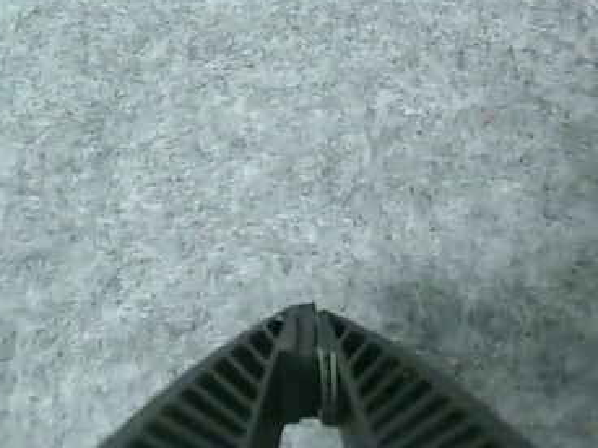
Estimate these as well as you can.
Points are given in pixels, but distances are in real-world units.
From the spot at pixel (434, 341) to the spot at pixel (36, 323) it is 9.6 cm.
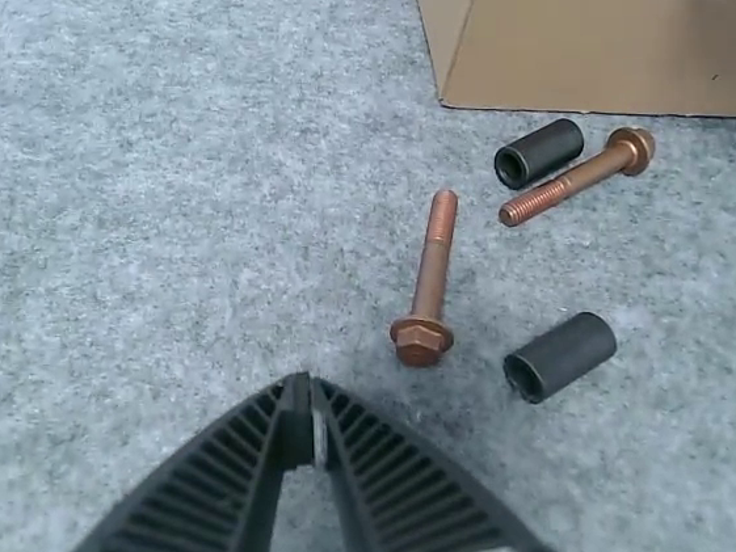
From the grey carpet located at (127, 172) to the black sleeve located at (559, 355) it is 17.0 cm.
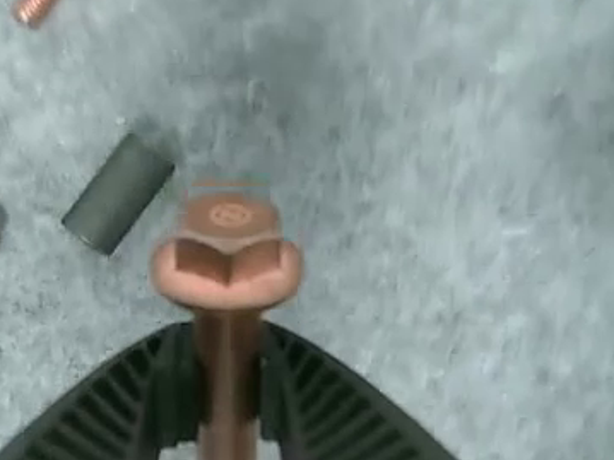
From the spot at pixel (158, 67) to the bolt located at (223, 402) it is 14.8 cm.
